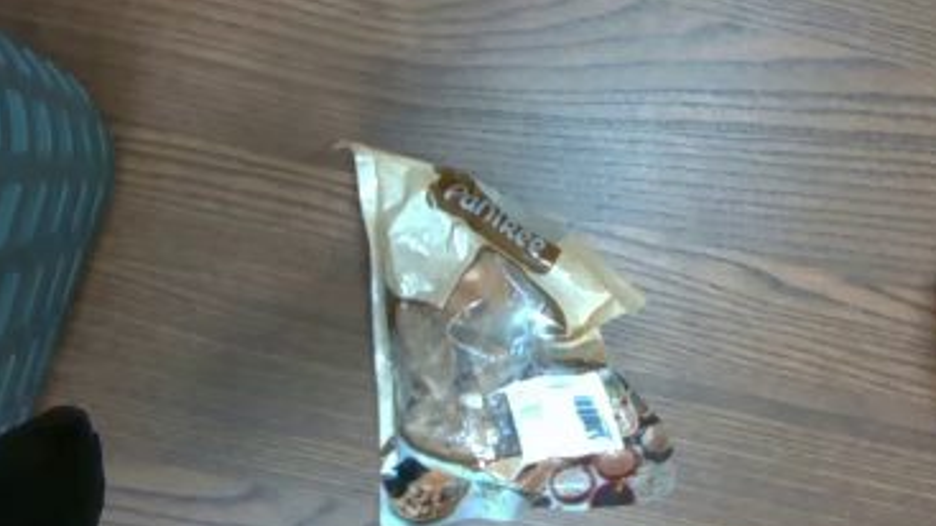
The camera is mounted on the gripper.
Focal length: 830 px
The breadth of the packet seen at (519, 430) is about 12.0 centimeters.
The depth of the packet seen at (519, 430) is 39.2 centimeters.
